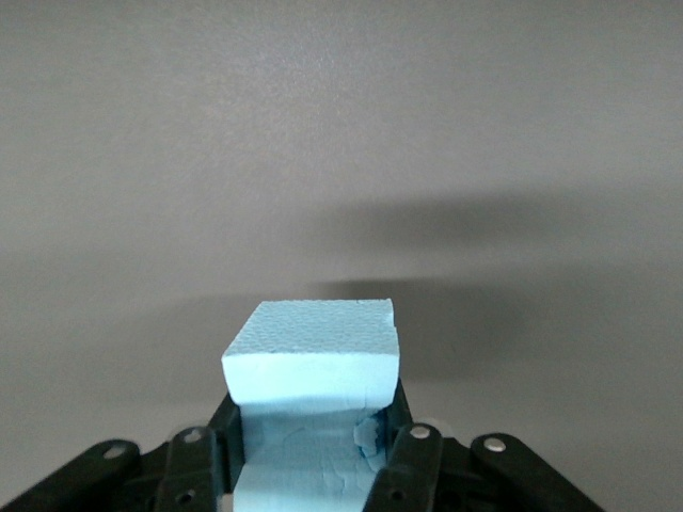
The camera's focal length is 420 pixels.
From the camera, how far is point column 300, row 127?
24.1 centimetres.
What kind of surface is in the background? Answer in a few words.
A plain, smooth grey surface
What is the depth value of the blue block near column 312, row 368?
12.7 centimetres.
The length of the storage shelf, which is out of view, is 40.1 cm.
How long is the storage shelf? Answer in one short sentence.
The storage shelf is 40.1 cm long.
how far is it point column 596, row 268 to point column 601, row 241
1.7 centimetres.
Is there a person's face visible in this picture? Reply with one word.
No
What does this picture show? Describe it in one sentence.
A black robotic gripper is holding a pale blue foam-like block in front of a plain grey surface with soft shadows.
